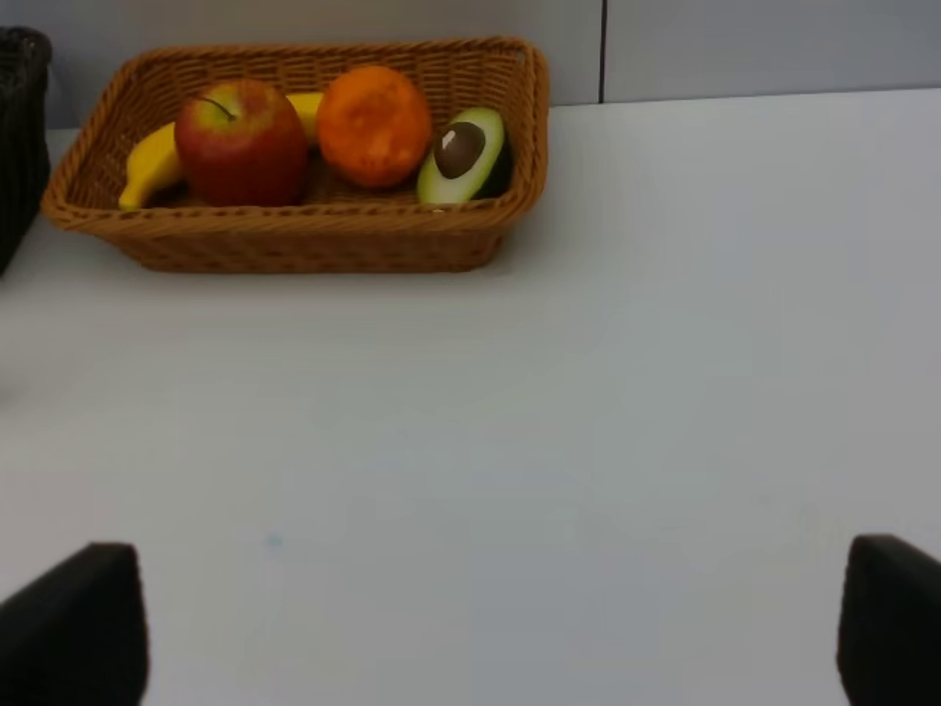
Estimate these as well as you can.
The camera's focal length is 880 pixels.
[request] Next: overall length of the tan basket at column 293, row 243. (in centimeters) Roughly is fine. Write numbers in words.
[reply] Twenty-nine centimetres.
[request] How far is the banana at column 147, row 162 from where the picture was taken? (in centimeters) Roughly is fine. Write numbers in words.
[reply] Fifty-six centimetres.
